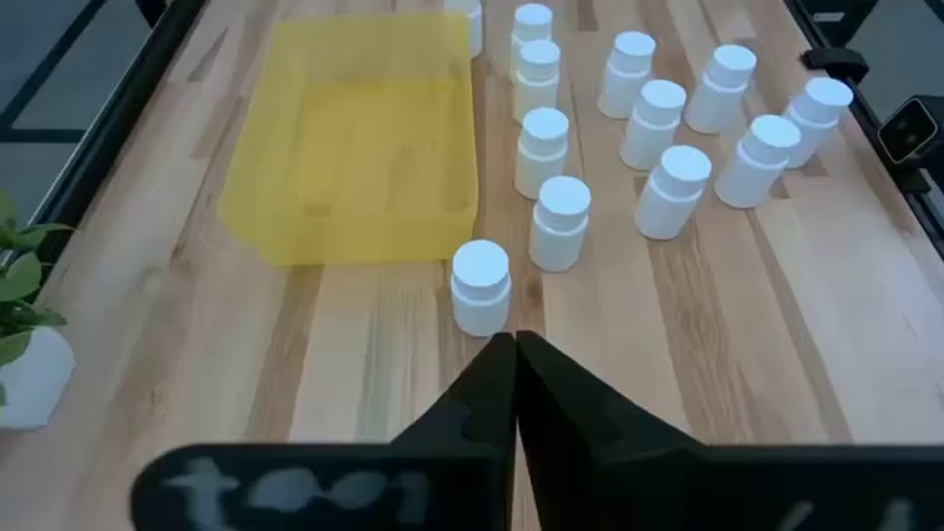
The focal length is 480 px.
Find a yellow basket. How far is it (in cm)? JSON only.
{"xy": [351, 186], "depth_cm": 43.0}
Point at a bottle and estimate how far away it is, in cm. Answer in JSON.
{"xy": [676, 182], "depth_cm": 34.0}
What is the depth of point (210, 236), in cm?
40.2
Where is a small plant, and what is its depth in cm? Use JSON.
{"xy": [21, 273], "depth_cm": 26.5}
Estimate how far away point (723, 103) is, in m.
0.428
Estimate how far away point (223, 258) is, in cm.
39.0
